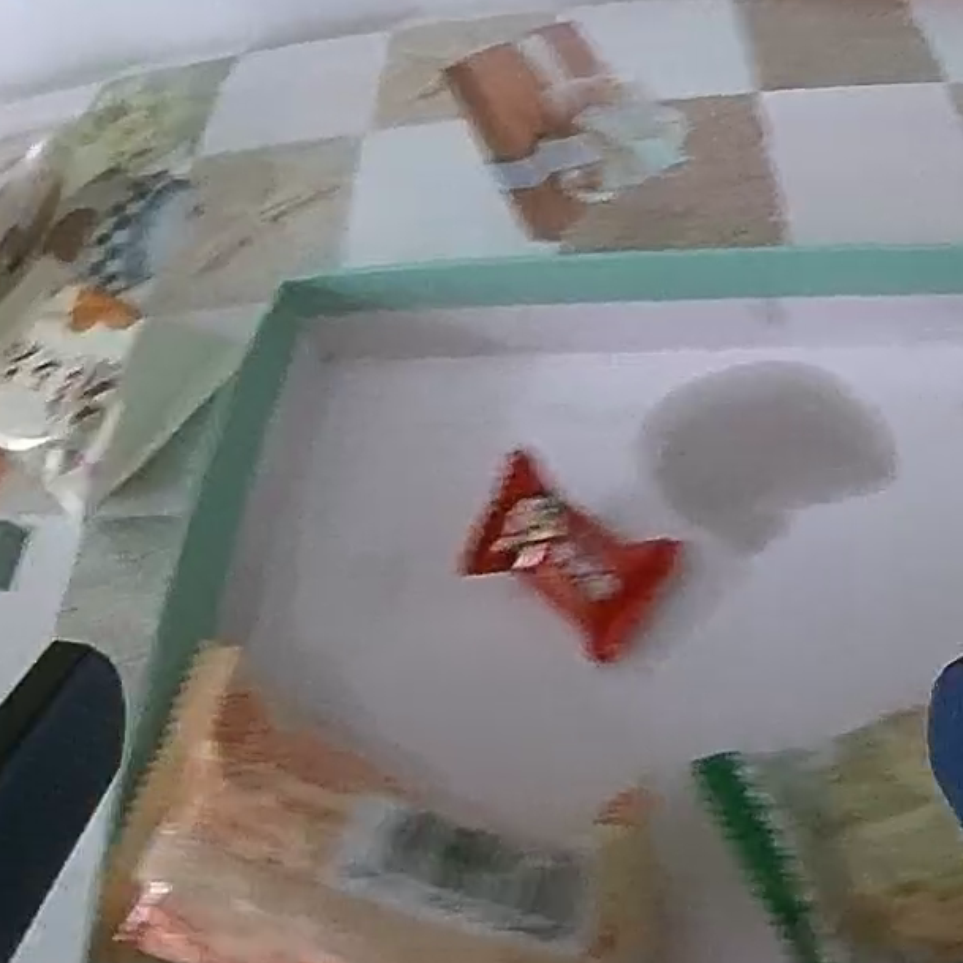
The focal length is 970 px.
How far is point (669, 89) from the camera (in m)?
0.294
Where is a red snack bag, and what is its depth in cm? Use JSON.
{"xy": [601, 581], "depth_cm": 18.6}
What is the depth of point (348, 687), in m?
0.194
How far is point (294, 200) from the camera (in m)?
0.292
